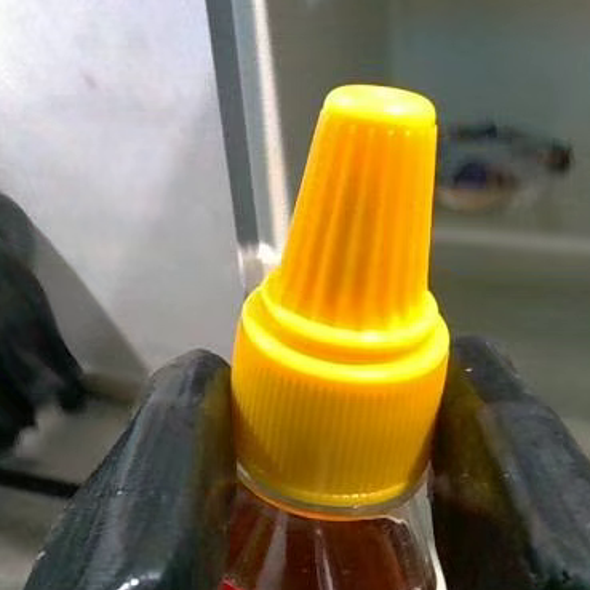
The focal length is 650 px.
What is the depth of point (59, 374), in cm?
89.3
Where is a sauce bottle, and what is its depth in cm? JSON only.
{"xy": [339, 362], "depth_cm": 7.2}
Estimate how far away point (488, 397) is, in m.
0.075
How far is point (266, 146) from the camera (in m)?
0.456
